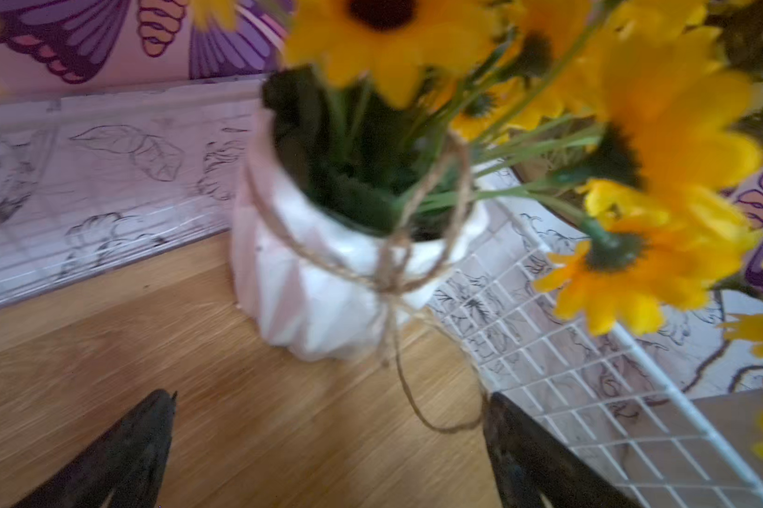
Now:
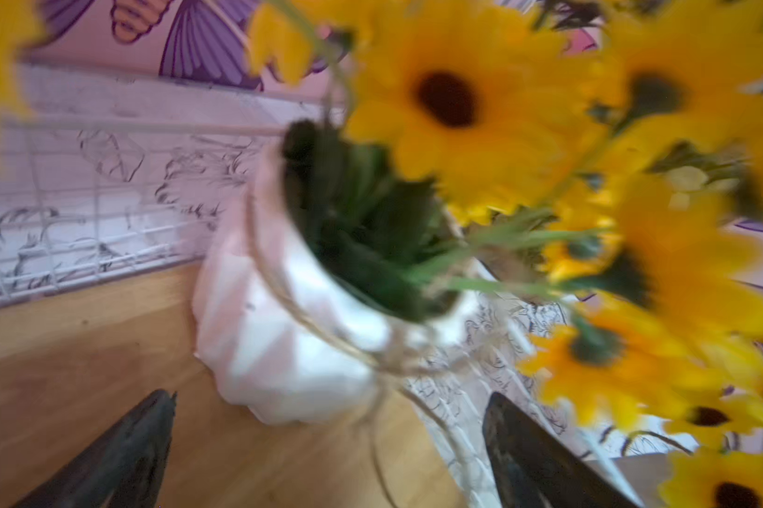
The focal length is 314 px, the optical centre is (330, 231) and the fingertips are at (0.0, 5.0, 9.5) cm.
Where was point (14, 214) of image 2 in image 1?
[89, 222]
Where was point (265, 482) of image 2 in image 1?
[308, 412]
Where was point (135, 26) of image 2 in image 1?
[161, 38]
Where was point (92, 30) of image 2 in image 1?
[127, 53]
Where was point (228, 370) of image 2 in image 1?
[261, 314]
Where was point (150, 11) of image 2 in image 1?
[170, 20]
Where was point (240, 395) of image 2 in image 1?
[277, 337]
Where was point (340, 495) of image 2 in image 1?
[377, 420]
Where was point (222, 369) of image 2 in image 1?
[257, 314]
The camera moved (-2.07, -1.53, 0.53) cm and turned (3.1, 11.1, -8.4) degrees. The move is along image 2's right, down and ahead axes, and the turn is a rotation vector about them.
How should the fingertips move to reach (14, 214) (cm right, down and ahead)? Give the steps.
Match in image 1: (89, 222)
Lens distortion: small
Without the rotation = (89, 222) rotated by (-3.1, -11.1, 8.4) degrees = (-21, 192)
Parallax in x = -21 - 14 = -35 px
Pixels from centre = -21 - 330 = -351 px
Depth = (focal length · move right - pixels from centre · move ahead) / parallax = (314 · (-2.07) - (-351) · 0.53) / (-35) = (-649.98 - (-186.03)) / (-35) = -463.95 / (-35) = 13.3 cm
Right of the camera = (x - centre x) · depth / focal length = (14 - 330) · 13.3 / 314 = -13.4 cm
Down from the camera = (y - centre y) · depth / focal length = (214 - 231) · 13.3 / 314 = -0.7 cm
Offset = (right, down, depth) - fingertips = (-13.4, -0.7, 13.3) - (0.0, 5.0, 9.5) = (-13.4, -5.7, 3.8) cm
Would the fingertips close on that exact spot? no
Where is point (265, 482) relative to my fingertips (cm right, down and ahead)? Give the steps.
Match in image 1: (308, 412)
Lens distortion: small
Without the rotation = (308, 412) rotated by (-3.1, -11.1, 8.4) degrees = (213, 434)
Parallax in x = 213 - 265 = -52 px
Pixels from centre = 213 - 330 = -117 px
Depth = (focal length · move right - pixels from centre · move ahead) / parallax = (314 · (-2.07) - (-117) · 0.53) / (-52) = (-649.98 - (-62.01)) / (-52) = -587.97 / (-52) = 11.3 cm
Right of the camera ≈ -2.3 cm
Down from the camera ≈ 8.5 cm
Offset = (right, down, depth) - fingertips = (-2.3, 8.5, 11.3) - (0.0, 5.0, 9.5) = (-2.3, 3.5, 1.8) cm
Would the fingertips close on that exact spot? no
